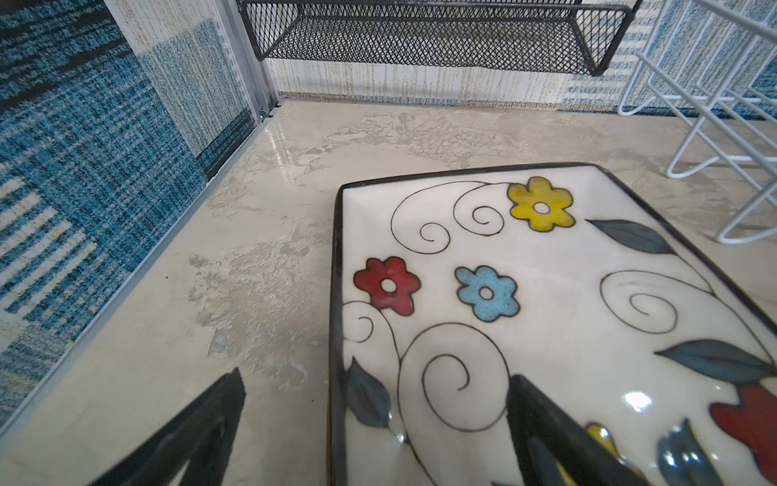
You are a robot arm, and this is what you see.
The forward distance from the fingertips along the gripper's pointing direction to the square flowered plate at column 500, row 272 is 7.7 cm.
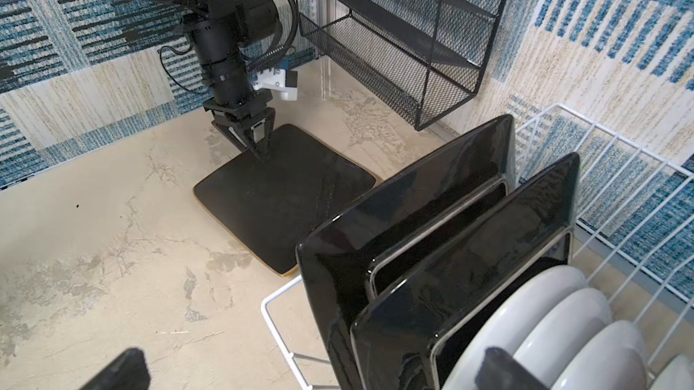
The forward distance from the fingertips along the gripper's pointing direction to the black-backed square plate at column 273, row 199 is 37.5 cm.
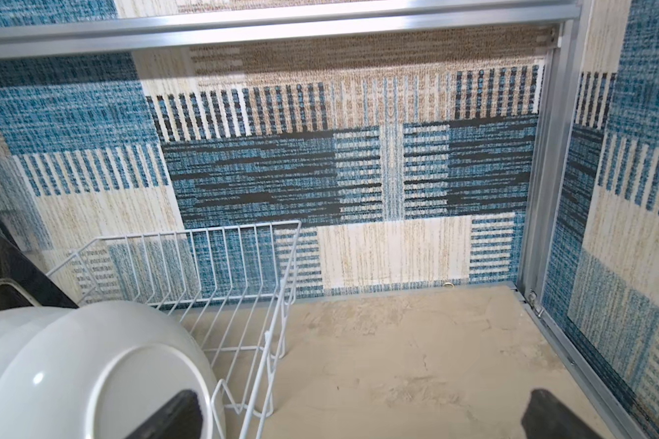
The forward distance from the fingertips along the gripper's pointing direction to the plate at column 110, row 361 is 11.5 cm.
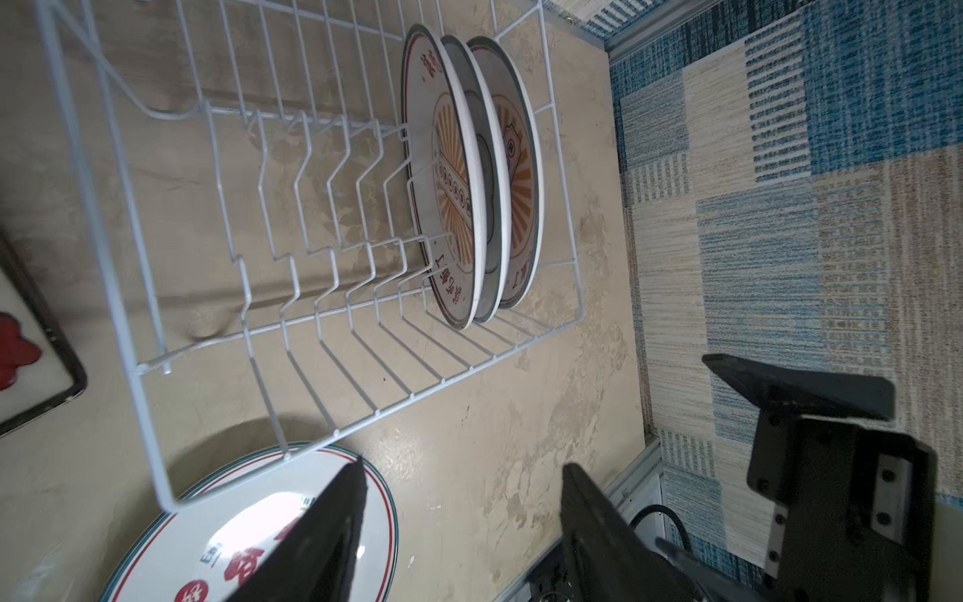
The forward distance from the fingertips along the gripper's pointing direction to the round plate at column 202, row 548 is 6.9 cm.
